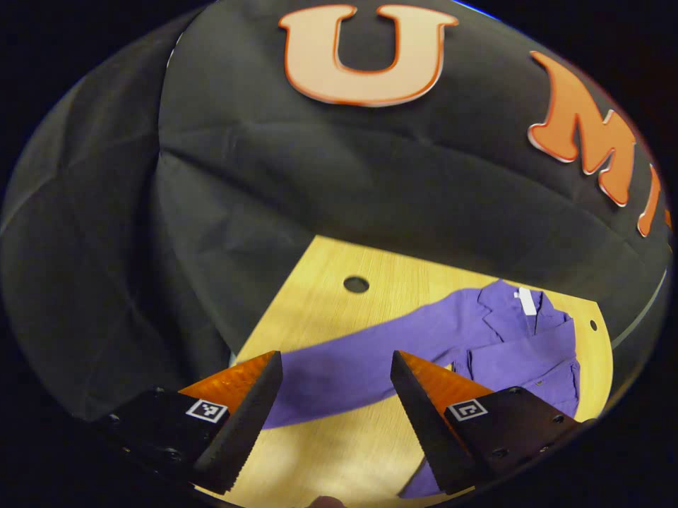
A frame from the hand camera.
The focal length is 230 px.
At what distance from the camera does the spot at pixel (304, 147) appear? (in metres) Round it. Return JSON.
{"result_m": 0.43}

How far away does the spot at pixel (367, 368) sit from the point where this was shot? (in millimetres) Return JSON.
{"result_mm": 319}

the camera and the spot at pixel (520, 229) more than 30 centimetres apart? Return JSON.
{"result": true}

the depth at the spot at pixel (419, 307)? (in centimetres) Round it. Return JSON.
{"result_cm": 44}

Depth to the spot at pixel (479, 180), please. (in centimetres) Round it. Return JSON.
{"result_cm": 36}

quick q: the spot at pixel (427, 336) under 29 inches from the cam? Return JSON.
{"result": true}

